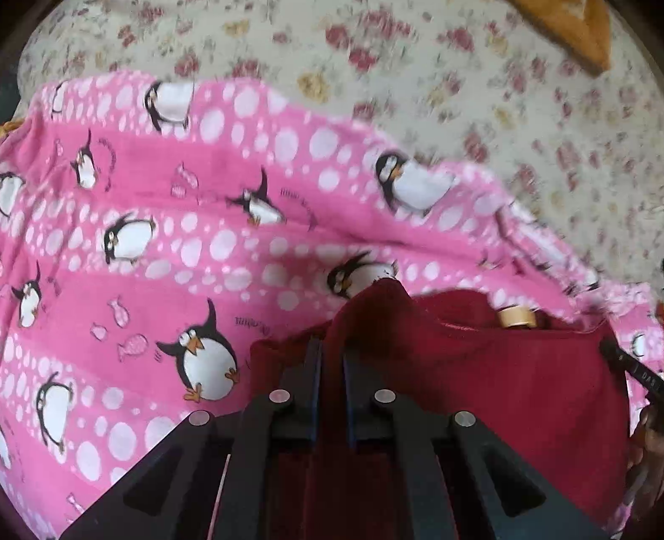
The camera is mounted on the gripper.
[INFO] estimated depth of the pink penguin fabric located at (164, 232): 166 millimeters.
[INFO] the surface at (286, 136) depth from viewpoint: 151 millimeters.
